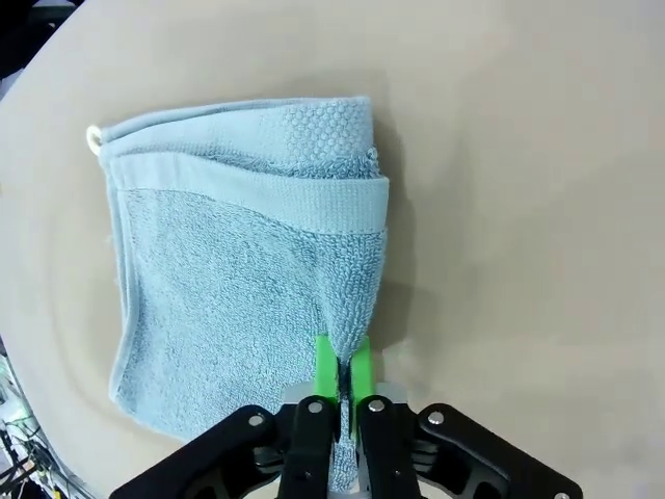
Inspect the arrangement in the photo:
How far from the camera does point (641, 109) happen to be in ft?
0.32

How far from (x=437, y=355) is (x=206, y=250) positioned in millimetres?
113

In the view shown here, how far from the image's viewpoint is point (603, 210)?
0.11m

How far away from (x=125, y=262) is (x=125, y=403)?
10.1cm

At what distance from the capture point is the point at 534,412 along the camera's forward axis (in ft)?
0.47

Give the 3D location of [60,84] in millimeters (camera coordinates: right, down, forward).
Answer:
(-216, -136, 220)

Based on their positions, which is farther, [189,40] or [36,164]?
[36,164]

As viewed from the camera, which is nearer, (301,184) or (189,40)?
(301,184)

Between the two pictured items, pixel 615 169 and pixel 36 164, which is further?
pixel 36 164

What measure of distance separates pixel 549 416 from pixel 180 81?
244 mm

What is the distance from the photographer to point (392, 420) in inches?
3.76

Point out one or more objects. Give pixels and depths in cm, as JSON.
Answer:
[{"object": "folded blue-grey towel", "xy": [228, 269], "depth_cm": 16.1}]

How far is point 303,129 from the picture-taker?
13.4 centimetres

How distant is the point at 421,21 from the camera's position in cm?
12.2

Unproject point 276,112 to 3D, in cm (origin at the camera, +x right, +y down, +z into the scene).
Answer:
(-2.2, -5.6, 13.8)

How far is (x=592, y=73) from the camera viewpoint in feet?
0.33

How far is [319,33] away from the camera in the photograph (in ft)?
0.45

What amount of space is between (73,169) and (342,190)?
228 millimetres
